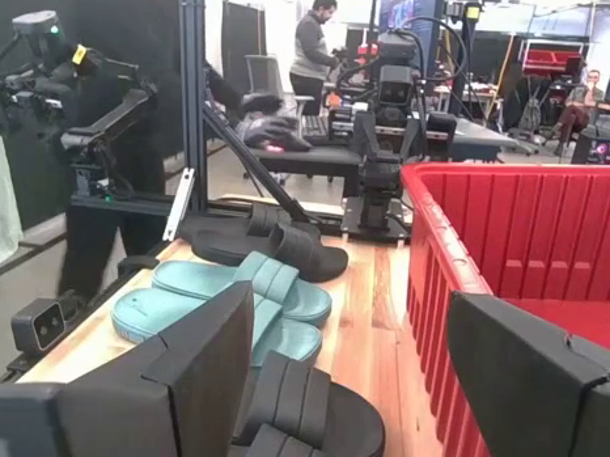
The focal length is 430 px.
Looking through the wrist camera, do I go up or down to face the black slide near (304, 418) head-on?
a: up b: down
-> b
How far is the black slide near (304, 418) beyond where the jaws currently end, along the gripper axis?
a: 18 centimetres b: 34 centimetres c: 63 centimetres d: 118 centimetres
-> a
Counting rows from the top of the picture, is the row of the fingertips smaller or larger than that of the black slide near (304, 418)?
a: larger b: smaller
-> b
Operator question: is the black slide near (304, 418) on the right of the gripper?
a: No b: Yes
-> a
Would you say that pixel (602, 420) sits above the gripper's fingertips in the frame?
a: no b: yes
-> a
